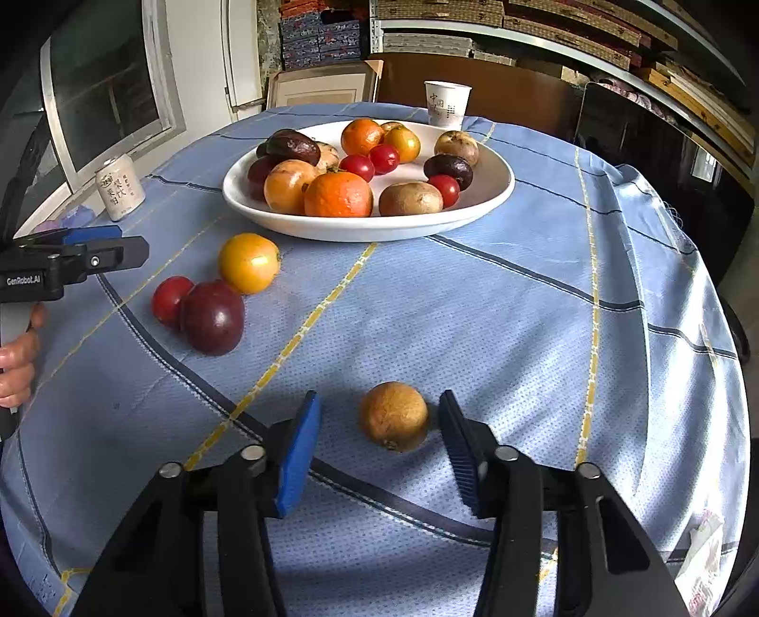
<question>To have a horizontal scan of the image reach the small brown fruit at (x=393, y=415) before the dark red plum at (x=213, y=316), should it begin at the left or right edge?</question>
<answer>right</answer>
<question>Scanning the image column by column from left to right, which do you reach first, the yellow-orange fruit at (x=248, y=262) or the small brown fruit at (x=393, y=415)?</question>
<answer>the yellow-orange fruit</answer>
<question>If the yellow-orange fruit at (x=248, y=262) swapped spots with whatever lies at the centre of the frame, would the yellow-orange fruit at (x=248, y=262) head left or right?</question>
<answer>right</answer>
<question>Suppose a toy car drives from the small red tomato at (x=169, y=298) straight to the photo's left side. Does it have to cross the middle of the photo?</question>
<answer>no</answer>
